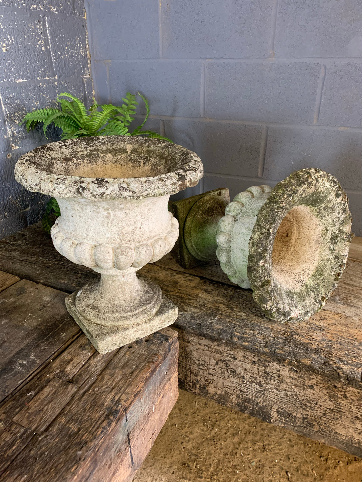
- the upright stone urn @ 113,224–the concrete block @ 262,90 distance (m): 0.86
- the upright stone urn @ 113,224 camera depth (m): 0.95
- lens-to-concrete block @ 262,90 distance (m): 1.50
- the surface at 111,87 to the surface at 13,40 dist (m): 0.45
